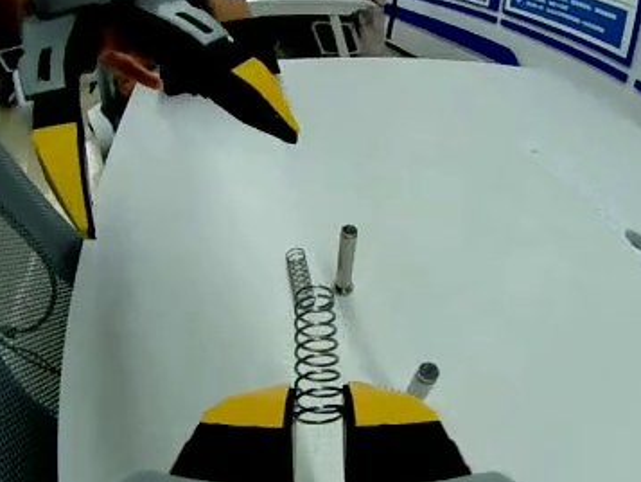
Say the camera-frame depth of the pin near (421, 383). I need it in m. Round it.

approx. 0.18 m

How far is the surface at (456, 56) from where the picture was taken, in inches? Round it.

approx. 116 in

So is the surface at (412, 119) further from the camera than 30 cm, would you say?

yes

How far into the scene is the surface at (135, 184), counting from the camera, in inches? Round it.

approx. 15 in

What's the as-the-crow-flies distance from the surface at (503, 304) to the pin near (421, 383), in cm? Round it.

approx. 15 cm

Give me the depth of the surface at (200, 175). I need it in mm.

approx. 397 mm

